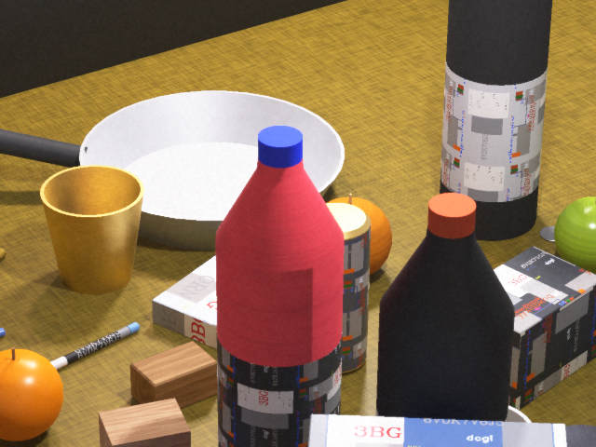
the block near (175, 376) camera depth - 5.6 ft
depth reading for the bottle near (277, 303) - 4.8 ft
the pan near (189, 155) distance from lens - 6.8 ft
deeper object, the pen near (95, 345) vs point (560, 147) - point (560, 147)
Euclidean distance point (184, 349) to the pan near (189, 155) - 1.2 ft
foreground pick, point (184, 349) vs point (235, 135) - point (184, 349)
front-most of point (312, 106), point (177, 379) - point (177, 379)
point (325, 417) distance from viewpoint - 4.5 ft
